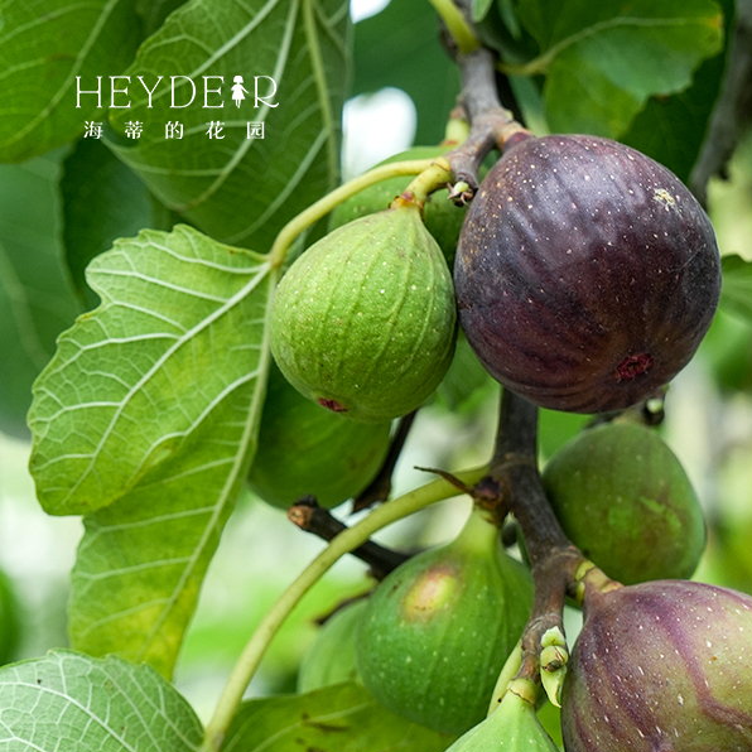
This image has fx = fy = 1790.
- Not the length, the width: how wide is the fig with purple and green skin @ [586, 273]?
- 50 millimeters
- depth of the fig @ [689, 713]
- 305 millimeters
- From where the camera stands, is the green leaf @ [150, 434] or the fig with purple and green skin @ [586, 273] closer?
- The fig with purple and green skin
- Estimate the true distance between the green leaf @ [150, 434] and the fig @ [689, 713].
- 143 millimeters
